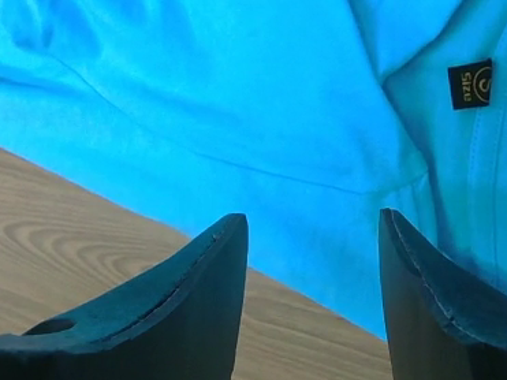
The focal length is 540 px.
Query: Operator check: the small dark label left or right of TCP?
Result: Right, that's it.
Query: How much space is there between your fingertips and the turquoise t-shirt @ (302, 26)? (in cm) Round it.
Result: Estimated at 11 centimeters.
